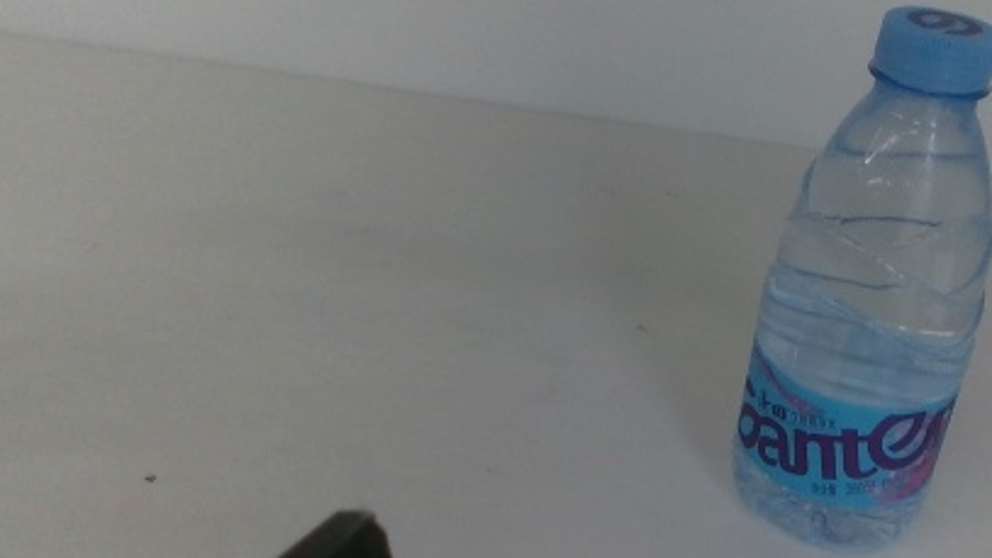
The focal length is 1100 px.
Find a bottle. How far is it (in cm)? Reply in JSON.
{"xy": [873, 288], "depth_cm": 30.0}
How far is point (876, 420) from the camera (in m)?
0.32
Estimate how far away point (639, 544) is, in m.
0.34
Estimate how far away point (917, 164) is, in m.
0.28
